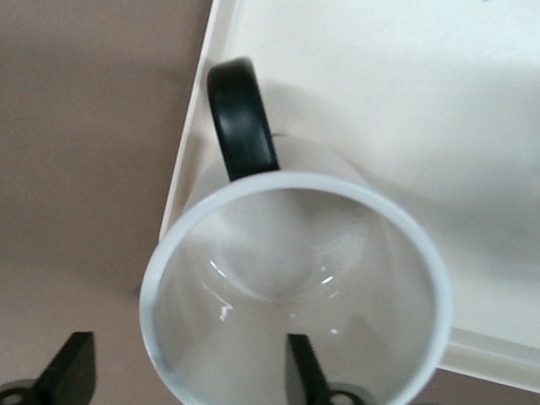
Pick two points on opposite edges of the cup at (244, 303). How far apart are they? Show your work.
Physical size ≈ 9.0 cm
Endpoints: (167, 385), (363, 179)
Size in the image = √((363 - 167)² + (385 - 179)²) = 284 px
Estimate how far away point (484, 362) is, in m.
0.234
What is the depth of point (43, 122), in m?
0.214
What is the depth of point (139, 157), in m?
0.217
